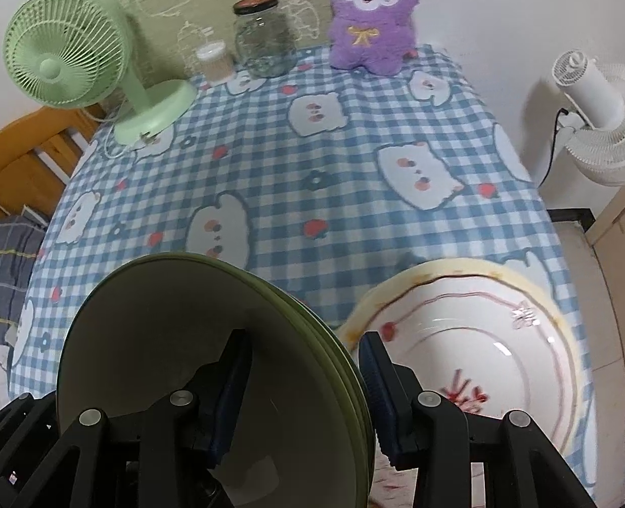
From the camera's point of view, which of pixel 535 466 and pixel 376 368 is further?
pixel 376 368

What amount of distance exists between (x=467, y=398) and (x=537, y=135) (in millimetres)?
813

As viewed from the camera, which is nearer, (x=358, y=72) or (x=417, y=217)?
(x=417, y=217)

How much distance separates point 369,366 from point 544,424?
0.178m

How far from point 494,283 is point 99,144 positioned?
25.49 inches

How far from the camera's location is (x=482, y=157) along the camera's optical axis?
0.320m

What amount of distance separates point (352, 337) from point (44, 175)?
0.975 m

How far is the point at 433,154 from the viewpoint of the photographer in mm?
331

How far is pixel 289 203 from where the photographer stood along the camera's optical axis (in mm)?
323

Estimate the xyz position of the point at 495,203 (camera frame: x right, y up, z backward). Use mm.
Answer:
(195, 54, -287)

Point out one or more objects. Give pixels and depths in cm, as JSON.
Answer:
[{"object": "plates", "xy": [469, 369], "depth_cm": 19.6}]

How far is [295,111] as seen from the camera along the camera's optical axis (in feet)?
1.318

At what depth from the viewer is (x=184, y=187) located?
0.362m

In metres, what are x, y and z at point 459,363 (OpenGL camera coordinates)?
(0.108, -0.079, -0.199)

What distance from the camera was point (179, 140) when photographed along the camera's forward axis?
1.362 ft

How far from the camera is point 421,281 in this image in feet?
0.706

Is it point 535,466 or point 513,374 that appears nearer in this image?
point 535,466

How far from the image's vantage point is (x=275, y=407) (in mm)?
117
